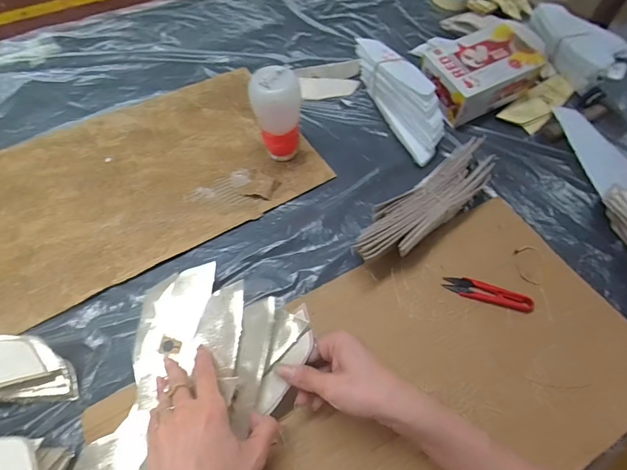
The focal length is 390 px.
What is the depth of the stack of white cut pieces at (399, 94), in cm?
60.8
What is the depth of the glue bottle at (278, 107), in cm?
53.3
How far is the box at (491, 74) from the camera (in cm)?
64.0
